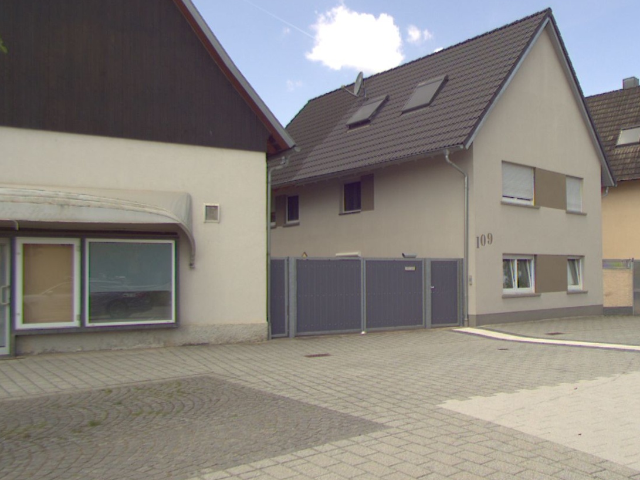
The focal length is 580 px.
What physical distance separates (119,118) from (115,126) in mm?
176

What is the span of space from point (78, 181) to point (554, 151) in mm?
13231

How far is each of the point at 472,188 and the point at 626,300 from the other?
8354 mm

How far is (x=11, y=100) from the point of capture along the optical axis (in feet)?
36.9

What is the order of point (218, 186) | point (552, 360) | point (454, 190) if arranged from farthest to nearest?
point (454, 190), point (218, 186), point (552, 360)

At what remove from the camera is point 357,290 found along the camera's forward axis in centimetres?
1409

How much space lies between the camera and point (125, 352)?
36.0 feet

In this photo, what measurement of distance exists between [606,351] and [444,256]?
599cm

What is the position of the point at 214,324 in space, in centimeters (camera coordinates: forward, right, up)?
(1232, -213, -169)

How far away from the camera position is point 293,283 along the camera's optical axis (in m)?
13.4

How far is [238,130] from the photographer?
41.9 ft

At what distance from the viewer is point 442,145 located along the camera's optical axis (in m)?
15.0

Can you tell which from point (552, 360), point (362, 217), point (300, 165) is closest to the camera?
point (552, 360)

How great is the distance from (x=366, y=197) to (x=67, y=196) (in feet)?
31.7

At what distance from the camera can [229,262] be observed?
496 inches

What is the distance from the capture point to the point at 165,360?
10.0 m

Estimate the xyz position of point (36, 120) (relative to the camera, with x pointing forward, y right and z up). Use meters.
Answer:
(11.37, -5.07, 2.06)

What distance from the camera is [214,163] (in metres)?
12.6

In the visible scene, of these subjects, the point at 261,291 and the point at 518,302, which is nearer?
the point at 261,291

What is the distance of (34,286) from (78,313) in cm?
86

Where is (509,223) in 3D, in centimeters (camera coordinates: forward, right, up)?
(1595, 536, 45)

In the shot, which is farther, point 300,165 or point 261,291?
point 300,165

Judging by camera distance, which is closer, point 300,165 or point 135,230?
point 135,230
